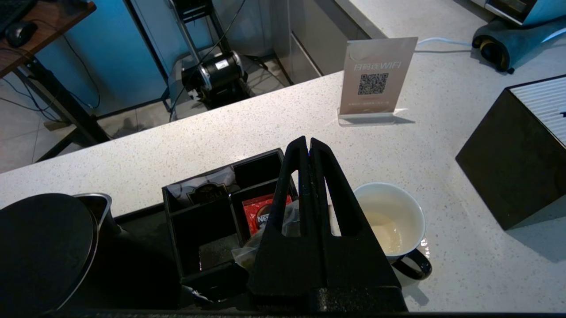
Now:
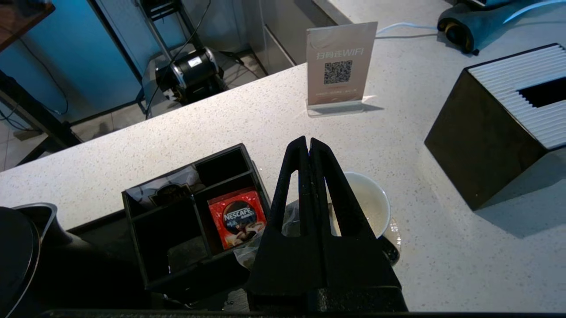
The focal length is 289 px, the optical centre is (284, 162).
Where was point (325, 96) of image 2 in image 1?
[357, 107]
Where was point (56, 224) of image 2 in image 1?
[110, 214]
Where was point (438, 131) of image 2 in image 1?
[471, 148]
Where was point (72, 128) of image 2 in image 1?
[98, 121]
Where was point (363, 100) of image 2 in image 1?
[395, 113]
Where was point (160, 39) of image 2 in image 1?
[190, 41]
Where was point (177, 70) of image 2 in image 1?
[204, 72]
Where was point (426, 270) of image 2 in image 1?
[454, 286]
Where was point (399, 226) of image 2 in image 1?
[428, 240]
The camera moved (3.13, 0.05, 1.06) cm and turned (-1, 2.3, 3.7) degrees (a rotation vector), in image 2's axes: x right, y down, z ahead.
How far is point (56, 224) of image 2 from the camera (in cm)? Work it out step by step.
In image 1: (110, 214)
Lens distortion: small
Without the rotation = (110, 214) rotated by (1, -2.3, -3.7) degrees = (98, 222)
Shift in x = 98 - 56 = 42 px
Pixels from centre = 98 - 284 = -186 px
Depth = (focal length · move right - pixels from centre · move ahead) / shift = (289 · 3.13 - (-186) · 1.06) / 42 = (904.57 - (-197.16)) / 42 = 1101.73 / 42 = 26.2 cm
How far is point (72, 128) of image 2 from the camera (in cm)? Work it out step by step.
In image 1: (98, 121)
Lens distortion: small
Without the rotation = (98, 121) rotated by (1, -2.3, -3.7) degrees = (78, 127)
Shift in x = 78 - 72 = 6 px, too small to triangulate
Estimated depth ≈ 170.7 cm
